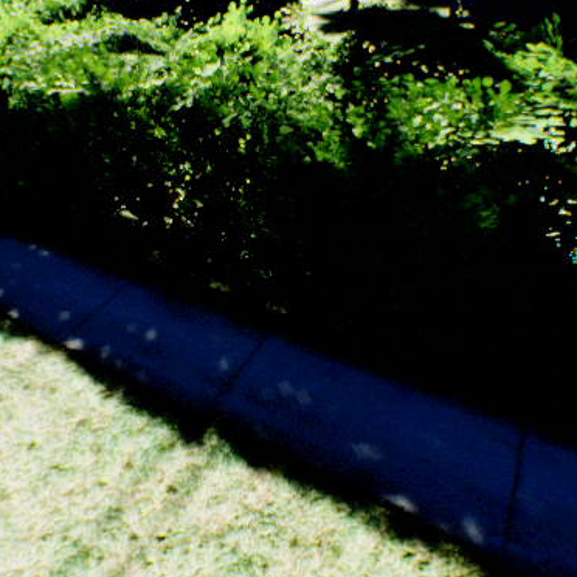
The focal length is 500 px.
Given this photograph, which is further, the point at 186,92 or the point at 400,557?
the point at 186,92

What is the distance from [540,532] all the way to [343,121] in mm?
3004

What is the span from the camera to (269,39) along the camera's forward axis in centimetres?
441

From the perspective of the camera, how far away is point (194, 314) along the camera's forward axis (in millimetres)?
5067

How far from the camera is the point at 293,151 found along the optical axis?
3597 millimetres

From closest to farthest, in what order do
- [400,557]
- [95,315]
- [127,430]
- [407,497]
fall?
[400,557] < [407,497] < [127,430] < [95,315]

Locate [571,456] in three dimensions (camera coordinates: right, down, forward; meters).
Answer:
(2.00, 1.18, 3.89)

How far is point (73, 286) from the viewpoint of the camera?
5438 mm

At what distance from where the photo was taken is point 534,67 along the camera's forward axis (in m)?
3.61

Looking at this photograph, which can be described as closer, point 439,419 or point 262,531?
point 262,531

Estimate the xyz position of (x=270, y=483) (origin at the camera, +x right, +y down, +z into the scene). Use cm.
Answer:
(-15, 138, 368)

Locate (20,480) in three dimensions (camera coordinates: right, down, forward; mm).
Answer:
(-2019, 1425, 3656)

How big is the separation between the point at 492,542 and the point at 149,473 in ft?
7.68

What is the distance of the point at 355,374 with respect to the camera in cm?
446

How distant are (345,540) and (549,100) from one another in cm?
311

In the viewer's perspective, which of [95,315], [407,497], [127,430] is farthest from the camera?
[95,315]

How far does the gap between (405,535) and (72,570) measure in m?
2.15

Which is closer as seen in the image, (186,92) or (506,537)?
(506,537)

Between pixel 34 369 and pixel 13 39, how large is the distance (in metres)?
4.15

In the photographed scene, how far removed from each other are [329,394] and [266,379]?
0.56 meters

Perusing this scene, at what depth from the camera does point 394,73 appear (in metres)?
4.15

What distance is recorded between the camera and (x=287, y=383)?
438 cm

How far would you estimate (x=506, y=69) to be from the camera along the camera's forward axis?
3.75 meters
